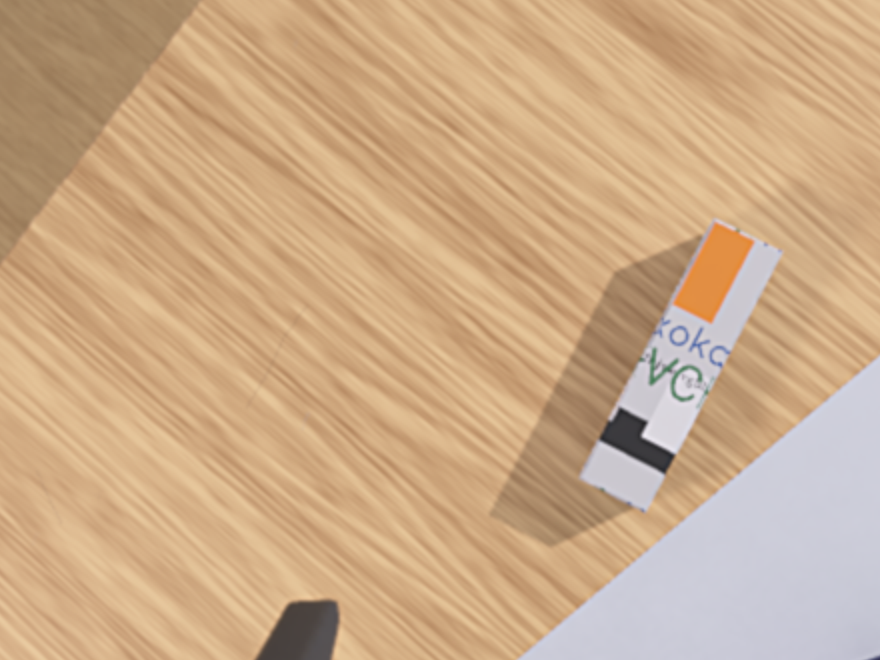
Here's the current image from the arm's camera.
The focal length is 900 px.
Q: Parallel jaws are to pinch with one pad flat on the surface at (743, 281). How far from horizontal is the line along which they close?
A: 90°
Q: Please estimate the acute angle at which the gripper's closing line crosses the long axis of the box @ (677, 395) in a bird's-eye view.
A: 62°
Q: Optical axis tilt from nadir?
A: 11°
